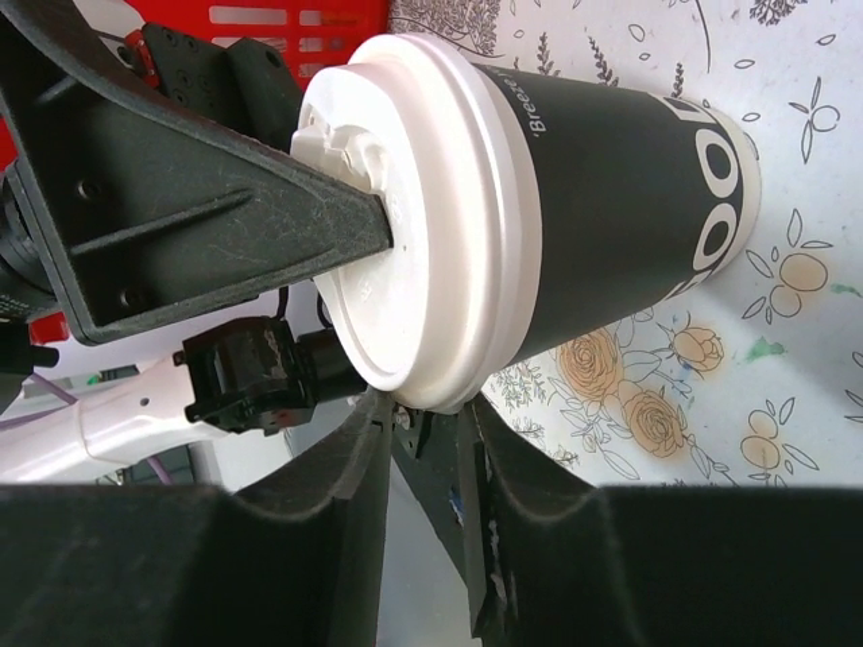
<question>Moving left or right — which one takes the gripper away from the cup?</question>
<answer>left</answer>
<question>Toward the white lid: must the cup shift left or right in the frame?</question>
<answer>left</answer>
